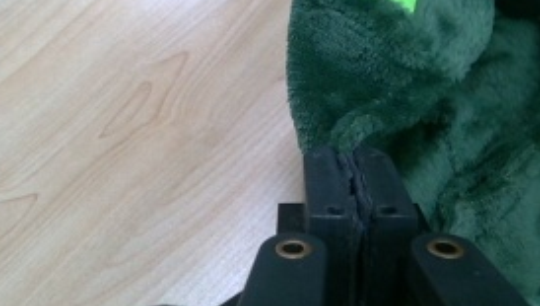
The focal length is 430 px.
Operator: Please tell me the depth of the surface at (475,38) as seen from the camera. Report lengths in m. Answer in a sentence.
Robot: The camera is 0.117m from the surface at (475,38).
Operator: Is the surface at (205,91) less than 0.4m from the camera? Reply YES or NO.
Robot: YES
Operator: Compute the depth of the surface at (184,109) in camera coordinates. Report lengths in m. Tell me briefly.
Robot: 0.212m.
Operator: In this picture, how far from the camera is the surface at (64,154) (m)? Answer in a sentence.
Robot: It's roughly 0.206m from the lens.
Operator: Work out how far the surface at (276,143) is from the camera's viewpoint. Report lengths in m. Answer in a sentence.
Robot: The depth is 0.202m.
Operator: Estimate the distance between the camera and the surface at (221,54). Report lengths in m. Answer in a sentence.
Robot: That's 0.225m.
Operator: In the actual world, the surface at (276,143) is how far from the surface at (64,154) (m)? Tell me briefly.
Robot: Straight line: 0.100m.
Operator: What distance is the surface at (487,231) from the camera at (m)? Answer in a sentence.
Robot: It's roughly 0.132m from the lens.
